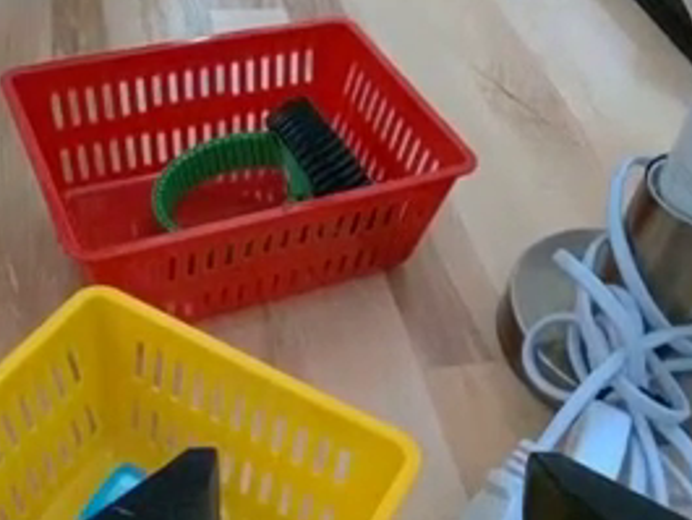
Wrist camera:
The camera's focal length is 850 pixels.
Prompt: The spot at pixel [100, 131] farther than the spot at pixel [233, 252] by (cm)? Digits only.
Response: 6.0

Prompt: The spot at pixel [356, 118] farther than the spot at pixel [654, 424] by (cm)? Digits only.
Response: 11.1

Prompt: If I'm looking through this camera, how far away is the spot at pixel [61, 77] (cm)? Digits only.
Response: 33.4

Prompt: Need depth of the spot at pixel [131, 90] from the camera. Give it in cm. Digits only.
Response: 35.3

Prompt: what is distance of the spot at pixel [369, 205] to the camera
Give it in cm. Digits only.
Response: 31.0

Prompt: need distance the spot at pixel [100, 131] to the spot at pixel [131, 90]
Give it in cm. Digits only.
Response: 2.2

